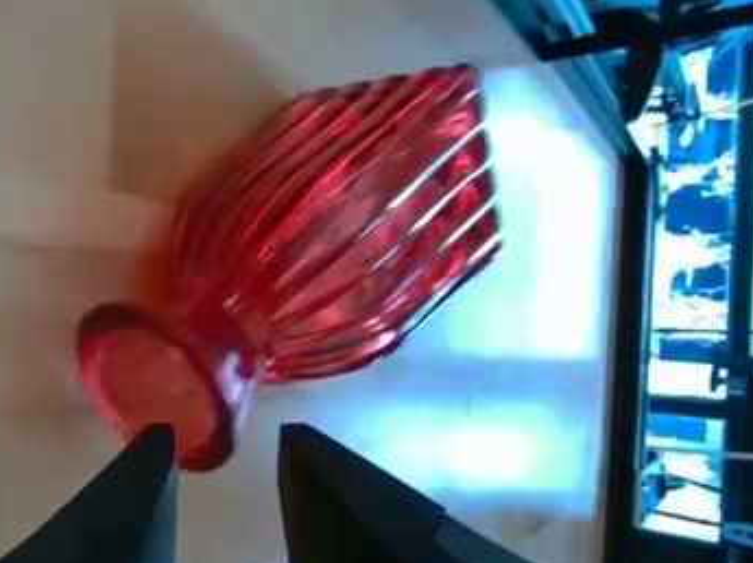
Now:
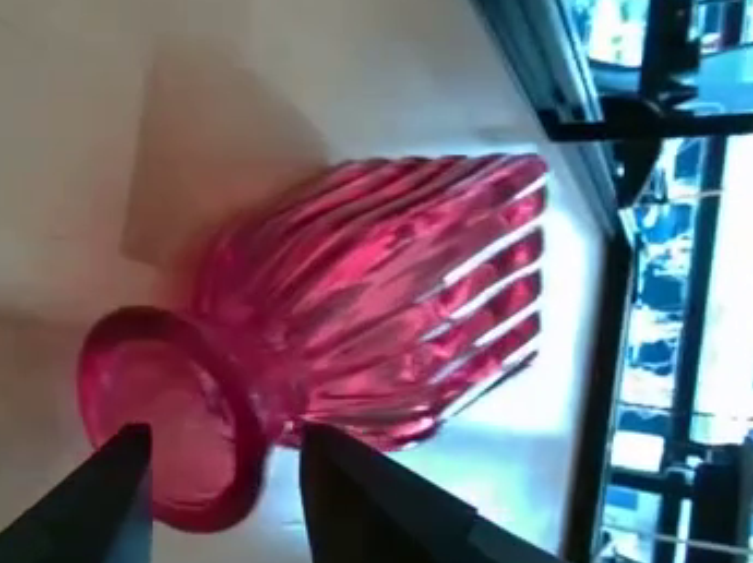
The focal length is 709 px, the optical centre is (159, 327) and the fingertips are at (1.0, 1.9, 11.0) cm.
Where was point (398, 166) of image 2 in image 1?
[345, 96]
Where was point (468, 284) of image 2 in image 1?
[416, 202]
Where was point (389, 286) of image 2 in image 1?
[341, 222]
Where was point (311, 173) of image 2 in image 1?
[273, 109]
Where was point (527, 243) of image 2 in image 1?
[469, 149]
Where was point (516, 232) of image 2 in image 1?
[459, 142]
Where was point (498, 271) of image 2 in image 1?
[444, 182]
